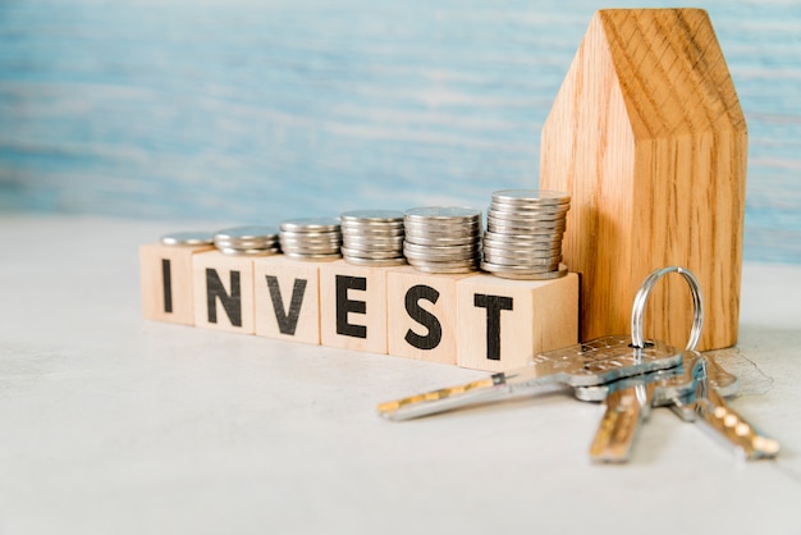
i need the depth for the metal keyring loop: 417 millimetres
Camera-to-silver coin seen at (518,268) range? 441 millimetres
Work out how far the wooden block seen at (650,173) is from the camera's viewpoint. 438 millimetres
